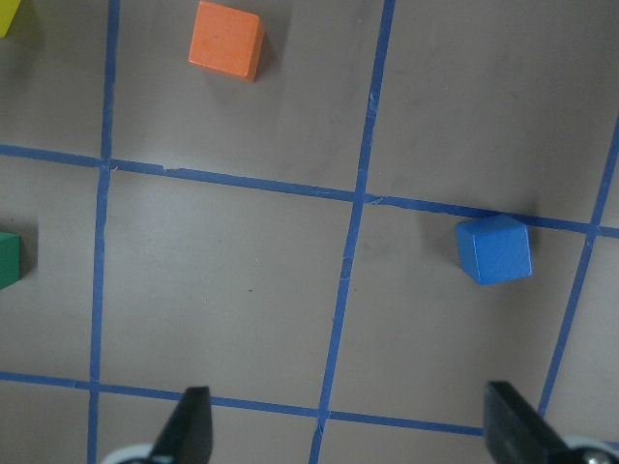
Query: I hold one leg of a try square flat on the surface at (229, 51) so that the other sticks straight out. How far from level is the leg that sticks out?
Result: 89 degrees
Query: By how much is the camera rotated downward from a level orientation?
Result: 78 degrees
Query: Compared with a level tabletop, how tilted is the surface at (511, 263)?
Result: 2 degrees
